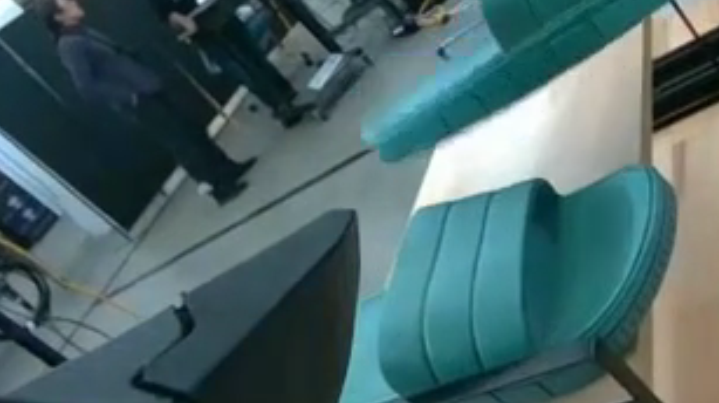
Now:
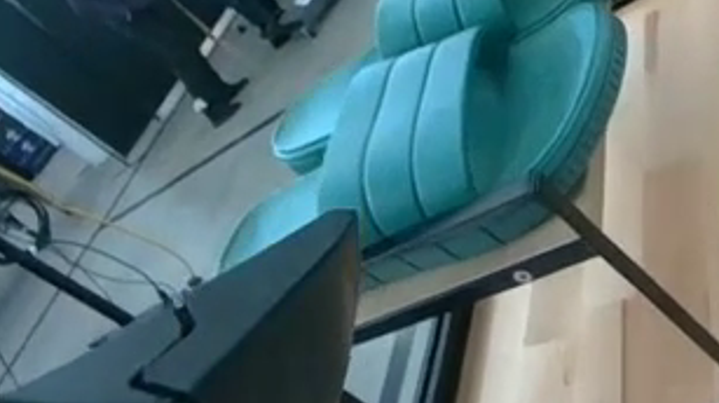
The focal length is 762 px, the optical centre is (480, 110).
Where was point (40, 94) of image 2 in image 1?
[48, 164]
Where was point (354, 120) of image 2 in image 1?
[414, 262]
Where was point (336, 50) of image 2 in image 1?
[348, 136]
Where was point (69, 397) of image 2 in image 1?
on the gripper
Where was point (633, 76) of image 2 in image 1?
hidden
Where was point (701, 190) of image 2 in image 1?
out of view
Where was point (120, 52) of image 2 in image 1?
[131, 125]
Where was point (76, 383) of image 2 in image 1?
on the gripper
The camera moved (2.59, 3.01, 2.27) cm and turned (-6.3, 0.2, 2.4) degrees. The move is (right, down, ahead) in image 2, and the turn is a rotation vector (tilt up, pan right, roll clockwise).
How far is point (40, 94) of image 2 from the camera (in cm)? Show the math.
Same point in image 1: (48, 164)
Lens distortion: small
Corrected for the turn = (48, 164) rotated by (6.3, -0.2, -2.4) degrees = (47, 98)
Shift in x = 47 - 40 = 7 px, too small to triangulate
Estimated depth: about 476.6 cm
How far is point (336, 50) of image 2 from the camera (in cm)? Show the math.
Same point in image 1: (348, 136)
Lens distortion: small
Corrected for the turn = (348, 136) rotated by (6.3, -0.2, -2.4) degrees = (344, 58)
Shift in x = 344 - 336 = 8 px, too small to triangulate
Estimated depth: about 411.7 cm
